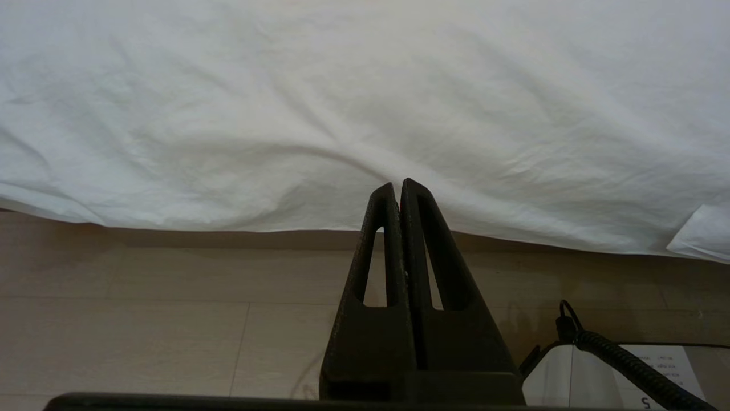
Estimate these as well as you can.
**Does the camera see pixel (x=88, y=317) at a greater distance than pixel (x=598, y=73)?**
Yes.

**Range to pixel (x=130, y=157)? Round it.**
Roughly 40 cm.

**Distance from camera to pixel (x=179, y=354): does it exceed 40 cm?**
Yes.

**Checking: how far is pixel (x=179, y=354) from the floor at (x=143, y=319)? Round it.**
Roughly 12 cm.

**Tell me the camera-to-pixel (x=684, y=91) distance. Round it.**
Roughly 34 cm.

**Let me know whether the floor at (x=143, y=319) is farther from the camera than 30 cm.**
Yes.

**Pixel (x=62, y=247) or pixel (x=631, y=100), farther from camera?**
Pixel (x=62, y=247).

